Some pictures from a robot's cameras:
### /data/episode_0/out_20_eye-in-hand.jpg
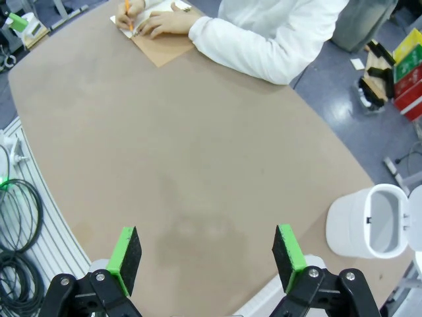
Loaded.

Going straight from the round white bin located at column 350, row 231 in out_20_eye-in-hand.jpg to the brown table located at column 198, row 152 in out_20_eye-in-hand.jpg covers 0.332 m.
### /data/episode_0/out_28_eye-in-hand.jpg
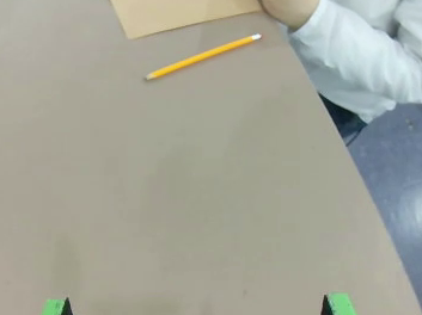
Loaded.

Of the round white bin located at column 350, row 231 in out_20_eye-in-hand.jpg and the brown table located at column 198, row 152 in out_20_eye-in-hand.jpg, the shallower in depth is the round white bin.
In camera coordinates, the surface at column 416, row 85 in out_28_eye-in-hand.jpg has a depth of 0.600 m.
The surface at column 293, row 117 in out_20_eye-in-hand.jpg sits 0.526 m from the camera.
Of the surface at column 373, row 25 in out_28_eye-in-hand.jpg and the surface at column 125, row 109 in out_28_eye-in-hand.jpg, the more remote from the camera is the surface at column 373, row 25 in out_28_eye-in-hand.jpg.
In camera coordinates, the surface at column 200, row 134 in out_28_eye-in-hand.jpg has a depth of 0.514 m.
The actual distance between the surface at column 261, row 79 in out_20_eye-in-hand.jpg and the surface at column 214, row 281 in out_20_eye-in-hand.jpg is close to 0.462 m.
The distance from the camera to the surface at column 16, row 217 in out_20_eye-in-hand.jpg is 0.543 m.
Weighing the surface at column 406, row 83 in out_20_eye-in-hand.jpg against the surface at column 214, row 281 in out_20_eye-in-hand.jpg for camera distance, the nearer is the surface at column 214, row 281 in out_20_eye-in-hand.jpg.
